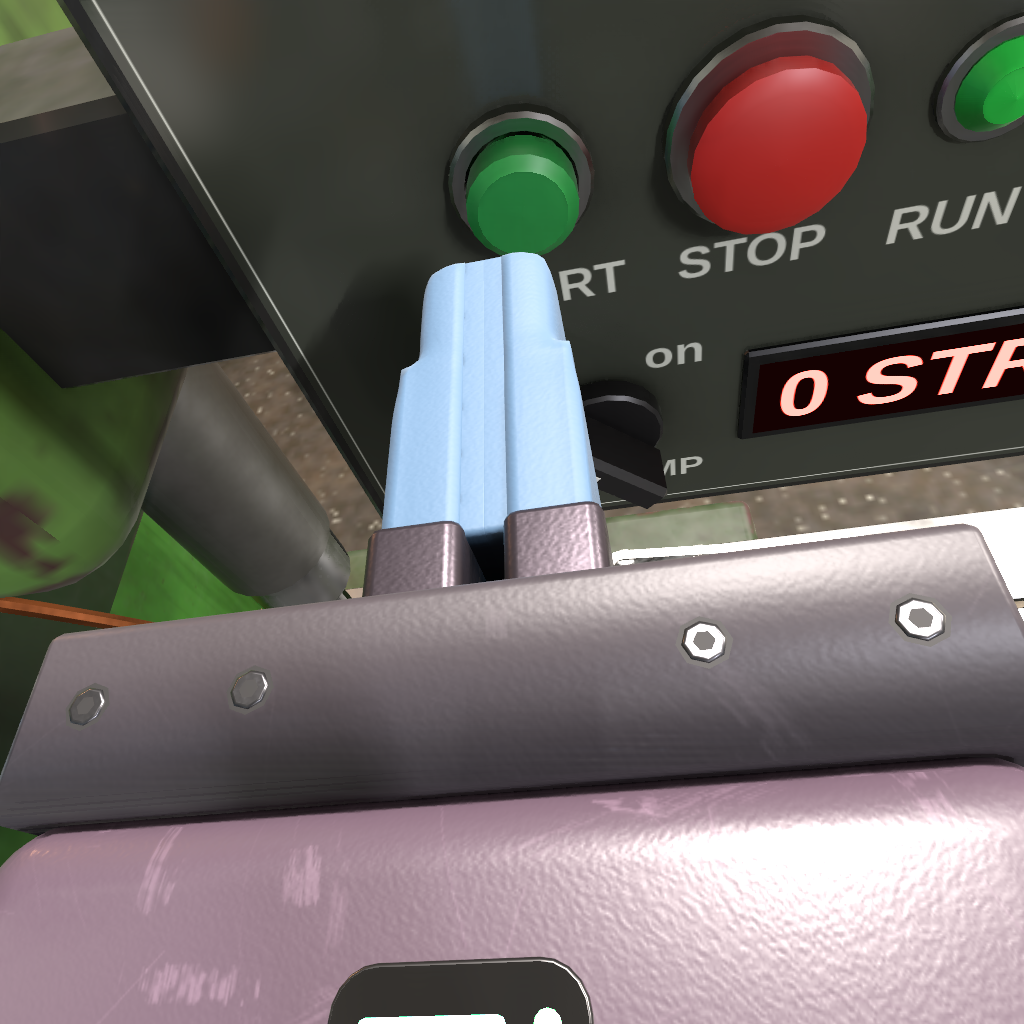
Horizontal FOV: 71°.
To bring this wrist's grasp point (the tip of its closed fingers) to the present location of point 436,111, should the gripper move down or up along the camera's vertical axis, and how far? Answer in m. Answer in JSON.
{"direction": "up", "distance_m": 0.053}

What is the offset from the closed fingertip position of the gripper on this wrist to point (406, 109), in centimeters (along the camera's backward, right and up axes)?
(-1.8, -2.1, 5.3)

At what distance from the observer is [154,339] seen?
0.722ft

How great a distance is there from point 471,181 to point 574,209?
2.2cm

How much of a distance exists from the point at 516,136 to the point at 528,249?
0.022m

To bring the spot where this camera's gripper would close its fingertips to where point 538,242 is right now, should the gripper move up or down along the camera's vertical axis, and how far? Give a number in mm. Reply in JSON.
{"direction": "up", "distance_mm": 29}

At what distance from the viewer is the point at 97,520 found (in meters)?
0.251

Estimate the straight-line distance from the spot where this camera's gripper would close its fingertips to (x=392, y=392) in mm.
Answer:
91

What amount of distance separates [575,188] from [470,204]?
2.2 centimetres

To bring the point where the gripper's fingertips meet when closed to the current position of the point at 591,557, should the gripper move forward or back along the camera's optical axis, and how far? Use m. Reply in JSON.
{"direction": "back", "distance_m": 0.052}

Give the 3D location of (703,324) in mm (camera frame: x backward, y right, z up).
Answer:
(-194, 52, 51)

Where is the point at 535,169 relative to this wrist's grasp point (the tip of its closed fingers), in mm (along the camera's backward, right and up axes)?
(-14, 5, 39)

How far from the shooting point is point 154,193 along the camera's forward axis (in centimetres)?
18.1

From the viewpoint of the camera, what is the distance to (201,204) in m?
0.163

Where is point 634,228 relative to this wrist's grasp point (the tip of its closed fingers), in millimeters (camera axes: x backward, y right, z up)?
(-41, 30, 38)

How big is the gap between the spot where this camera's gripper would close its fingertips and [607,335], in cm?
7.6

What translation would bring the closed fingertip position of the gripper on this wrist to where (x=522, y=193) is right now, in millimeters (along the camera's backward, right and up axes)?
(-18, 3, 35)

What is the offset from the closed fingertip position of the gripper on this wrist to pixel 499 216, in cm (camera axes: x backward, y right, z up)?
(-2.2, -0.2, 3.2)

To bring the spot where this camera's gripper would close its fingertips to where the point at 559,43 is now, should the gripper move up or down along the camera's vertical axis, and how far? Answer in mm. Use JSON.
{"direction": "up", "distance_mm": 60}

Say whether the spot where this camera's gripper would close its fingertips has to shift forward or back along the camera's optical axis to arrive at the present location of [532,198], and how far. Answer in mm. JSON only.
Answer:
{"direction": "forward", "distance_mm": 19}
